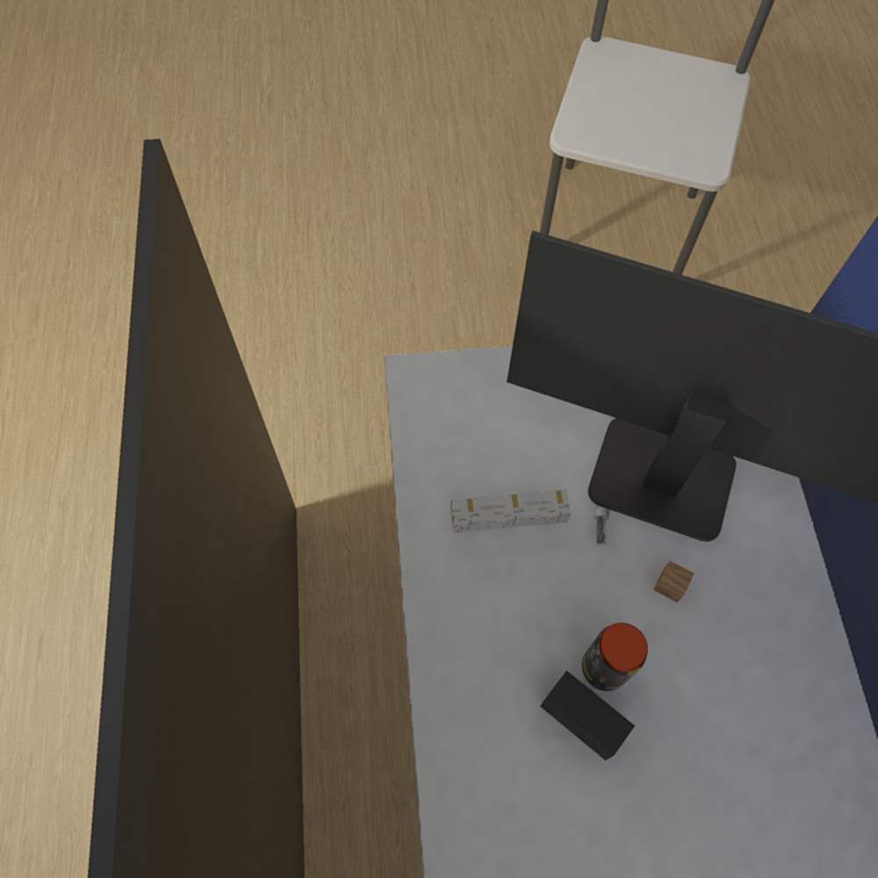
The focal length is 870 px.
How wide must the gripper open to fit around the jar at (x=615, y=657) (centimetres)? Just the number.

6.5

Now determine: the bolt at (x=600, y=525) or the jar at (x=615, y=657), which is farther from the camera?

bolt

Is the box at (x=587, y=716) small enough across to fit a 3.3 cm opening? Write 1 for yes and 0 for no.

0

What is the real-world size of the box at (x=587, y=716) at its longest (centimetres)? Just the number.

11.7

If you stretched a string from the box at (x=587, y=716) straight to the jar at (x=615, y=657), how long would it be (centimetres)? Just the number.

10.3

